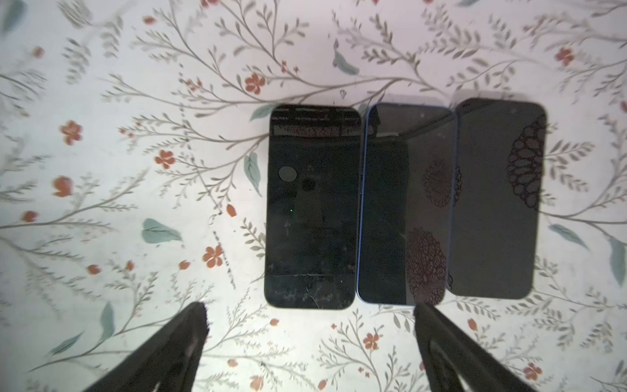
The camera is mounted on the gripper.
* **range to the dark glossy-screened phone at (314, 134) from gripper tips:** 12.2 centimetres
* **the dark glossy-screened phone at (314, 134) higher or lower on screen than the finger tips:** higher
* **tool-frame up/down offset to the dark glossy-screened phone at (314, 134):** up: 4.9 centimetres
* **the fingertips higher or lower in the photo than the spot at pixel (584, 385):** higher
